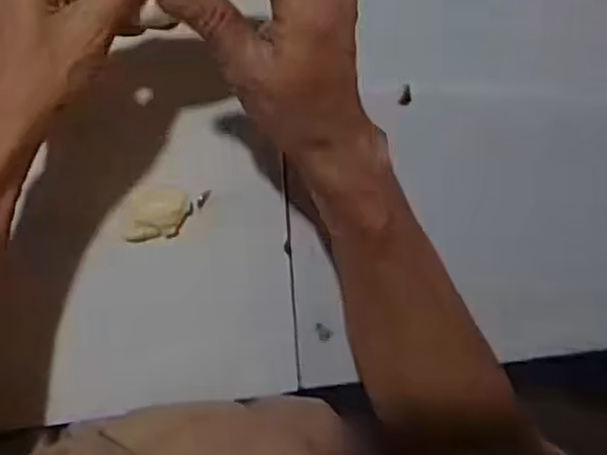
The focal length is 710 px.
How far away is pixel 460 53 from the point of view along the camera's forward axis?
65.7cm

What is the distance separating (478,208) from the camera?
0.690 m

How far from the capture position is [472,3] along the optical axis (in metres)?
0.632

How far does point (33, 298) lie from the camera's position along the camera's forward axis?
0.449 metres

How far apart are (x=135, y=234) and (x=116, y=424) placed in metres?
0.121

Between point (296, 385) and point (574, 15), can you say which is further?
point (574, 15)

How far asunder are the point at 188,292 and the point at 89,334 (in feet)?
0.238

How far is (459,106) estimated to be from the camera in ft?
2.217

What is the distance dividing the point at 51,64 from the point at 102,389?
247 millimetres

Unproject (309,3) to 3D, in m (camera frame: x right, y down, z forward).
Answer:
(0.001, -0.101, 0.323)

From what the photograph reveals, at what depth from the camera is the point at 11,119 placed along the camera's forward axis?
303 mm

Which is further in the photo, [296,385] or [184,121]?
[296,385]

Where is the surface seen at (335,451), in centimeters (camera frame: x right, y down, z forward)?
(1.4, 13.1, 44.5)

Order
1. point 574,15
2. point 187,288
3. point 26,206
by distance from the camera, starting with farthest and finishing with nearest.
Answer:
point 574,15 > point 187,288 > point 26,206

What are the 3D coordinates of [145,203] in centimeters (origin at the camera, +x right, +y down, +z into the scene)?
(-10.3, -1.5, 45.5)

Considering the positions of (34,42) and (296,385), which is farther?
(296,385)

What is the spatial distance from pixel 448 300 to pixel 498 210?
27.1 cm

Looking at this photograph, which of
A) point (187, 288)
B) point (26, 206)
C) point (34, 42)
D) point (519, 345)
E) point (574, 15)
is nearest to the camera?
point (34, 42)

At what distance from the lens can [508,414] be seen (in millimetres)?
423

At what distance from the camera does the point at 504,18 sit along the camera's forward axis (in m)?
0.622

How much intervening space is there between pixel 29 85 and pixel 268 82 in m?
0.112

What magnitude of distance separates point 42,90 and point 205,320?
22.8 centimetres

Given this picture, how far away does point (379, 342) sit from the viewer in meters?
0.421
